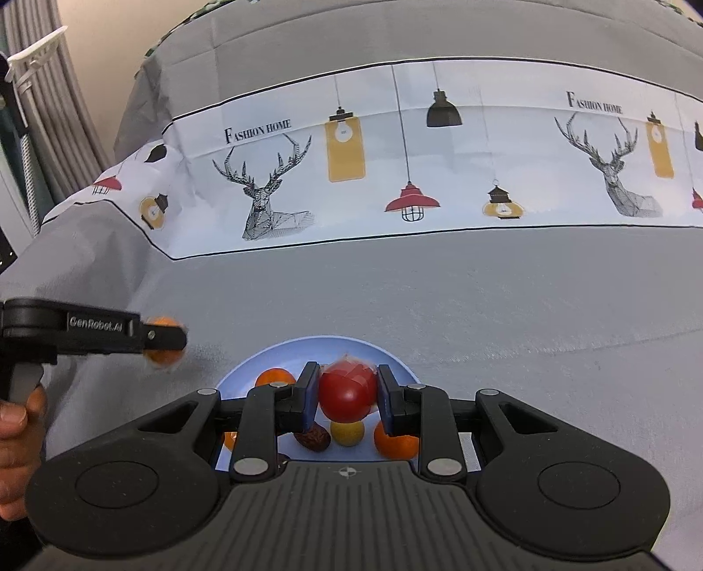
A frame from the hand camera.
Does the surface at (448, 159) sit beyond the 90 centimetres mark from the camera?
No.

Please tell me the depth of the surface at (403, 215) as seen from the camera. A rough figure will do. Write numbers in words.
Forty-six centimetres.

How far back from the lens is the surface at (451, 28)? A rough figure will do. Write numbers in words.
Thirty-nine centimetres.

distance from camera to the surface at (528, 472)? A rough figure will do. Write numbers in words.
Five centimetres.

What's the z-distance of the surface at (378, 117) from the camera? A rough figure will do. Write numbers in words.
Forty-eight centimetres.

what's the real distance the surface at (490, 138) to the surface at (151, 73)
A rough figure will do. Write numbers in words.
Seventy centimetres.

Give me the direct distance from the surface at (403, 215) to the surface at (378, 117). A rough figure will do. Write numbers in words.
Seventeen centimetres.

